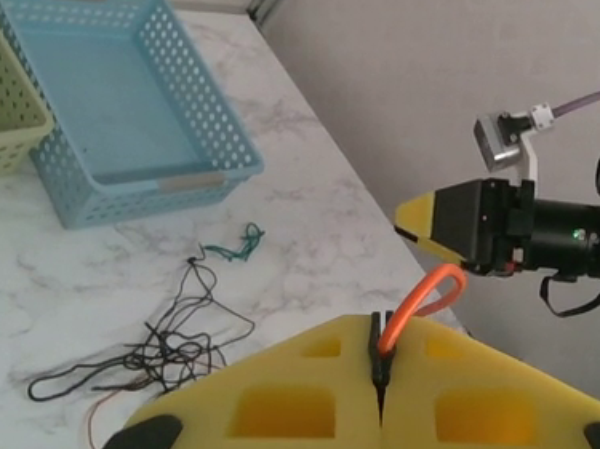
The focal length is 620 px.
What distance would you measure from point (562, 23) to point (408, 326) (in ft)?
2.640

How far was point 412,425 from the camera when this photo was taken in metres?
0.065

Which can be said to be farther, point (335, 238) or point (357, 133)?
point (357, 133)

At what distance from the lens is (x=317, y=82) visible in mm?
1058

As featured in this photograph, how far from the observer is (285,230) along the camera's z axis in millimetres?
798

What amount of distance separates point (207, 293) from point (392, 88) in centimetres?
47.1

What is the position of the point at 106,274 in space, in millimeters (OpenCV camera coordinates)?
(-181, 45, 624)

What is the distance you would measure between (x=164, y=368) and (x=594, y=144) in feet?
1.919

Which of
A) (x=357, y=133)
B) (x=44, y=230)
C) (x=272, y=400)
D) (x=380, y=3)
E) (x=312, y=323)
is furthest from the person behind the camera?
(x=357, y=133)

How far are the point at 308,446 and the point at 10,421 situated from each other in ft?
1.679

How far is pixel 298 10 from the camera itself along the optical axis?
105.3 cm

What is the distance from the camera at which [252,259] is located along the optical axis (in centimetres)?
73.8

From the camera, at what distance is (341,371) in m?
0.076

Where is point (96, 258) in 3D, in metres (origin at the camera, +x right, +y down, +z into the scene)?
(-0.192, 0.030, 0.628)

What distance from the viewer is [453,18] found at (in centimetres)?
86.8

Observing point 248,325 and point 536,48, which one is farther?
point 536,48

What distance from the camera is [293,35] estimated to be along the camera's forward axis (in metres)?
1.072
